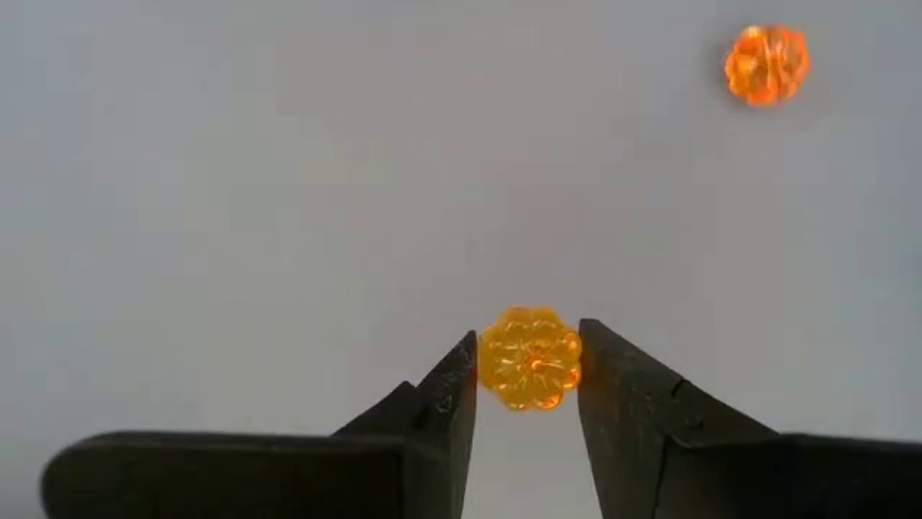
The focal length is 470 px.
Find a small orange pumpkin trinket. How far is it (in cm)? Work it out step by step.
Pixel: (532, 358)
Edge pixels: (530, 306), (530, 408)
Size in pixels = 408 − 306 = 102 px
True size ≈ 2.2 cm
Distance from the camera = focal length × true size ÷ size in pixels = 470 × 2.2 ÷ 102 = 10.1 cm
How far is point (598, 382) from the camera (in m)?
0.08
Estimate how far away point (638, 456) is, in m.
0.07
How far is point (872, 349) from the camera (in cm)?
16.5
